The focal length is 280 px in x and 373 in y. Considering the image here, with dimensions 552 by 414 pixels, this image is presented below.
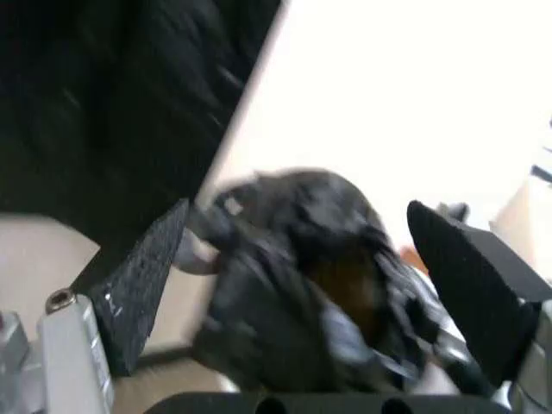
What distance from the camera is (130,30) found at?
300 mm

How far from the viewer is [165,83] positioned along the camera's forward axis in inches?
13.44

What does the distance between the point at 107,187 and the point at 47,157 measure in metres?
0.068

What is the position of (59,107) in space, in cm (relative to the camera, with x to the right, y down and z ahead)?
(-24.2, -8.7, 31.2)

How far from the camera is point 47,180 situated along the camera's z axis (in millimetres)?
345

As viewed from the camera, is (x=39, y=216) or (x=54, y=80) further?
(x=39, y=216)

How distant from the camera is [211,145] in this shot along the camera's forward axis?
402 mm

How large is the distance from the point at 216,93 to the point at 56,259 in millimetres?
310

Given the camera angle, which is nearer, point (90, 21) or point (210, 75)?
point (90, 21)

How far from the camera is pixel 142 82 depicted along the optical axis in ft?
1.084

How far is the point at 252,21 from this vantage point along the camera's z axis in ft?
1.128

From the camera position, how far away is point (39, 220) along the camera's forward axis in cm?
37.8

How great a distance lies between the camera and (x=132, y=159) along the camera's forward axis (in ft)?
1.209

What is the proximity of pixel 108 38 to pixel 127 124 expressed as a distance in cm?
7.8

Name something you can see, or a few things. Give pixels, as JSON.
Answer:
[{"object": "bag", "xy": [303, 285]}]

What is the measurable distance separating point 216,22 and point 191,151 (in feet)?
0.429

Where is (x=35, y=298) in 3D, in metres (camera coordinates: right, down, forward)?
(-0.370, 0.103, 0.429)
